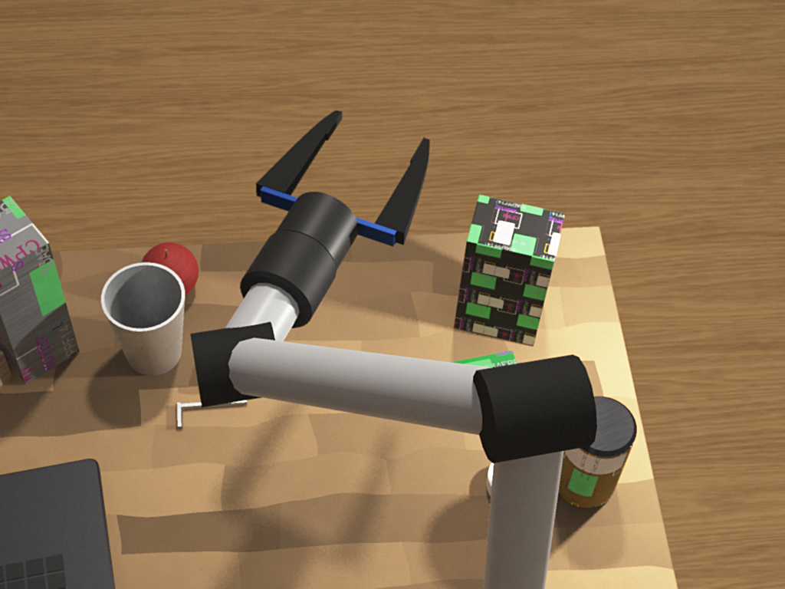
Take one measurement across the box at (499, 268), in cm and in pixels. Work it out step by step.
True size: about 8.9 cm
Opposite edges: (463, 260), (548, 280)
Apparent size = sqrt((548 - 463)^2 + (280 - 260)^2) = 87 px
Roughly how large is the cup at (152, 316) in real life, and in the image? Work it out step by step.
True size: about 11.9 cm
Opposite edges: (128, 266), (175, 364)
Apparent size = sqrt((175 - 128)^2 + (364 - 266)^2) = 109 px
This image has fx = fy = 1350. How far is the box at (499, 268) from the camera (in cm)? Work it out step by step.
Distance from the camera = focal length * true size / apparent size = 1350 * 8.9 / 87 = 138.1 cm
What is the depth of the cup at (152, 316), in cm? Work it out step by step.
Distance from the camera = focal length * true size / apparent size = 1350 * 11.9 / 109 = 147.4 cm
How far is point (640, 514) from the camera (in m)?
1.376
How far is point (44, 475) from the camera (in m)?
1.358
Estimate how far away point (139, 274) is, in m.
1.401
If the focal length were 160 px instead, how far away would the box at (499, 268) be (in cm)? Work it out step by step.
Distance from the camera = focal length * true size / apparent size = 160 * 8.9 / 87 = 16.4 cm
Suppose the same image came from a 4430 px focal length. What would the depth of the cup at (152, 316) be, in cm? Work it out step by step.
Distance from the camera = focal length * true size / apparent size = 4430 * 11.9 / 109 = 483.6 cm
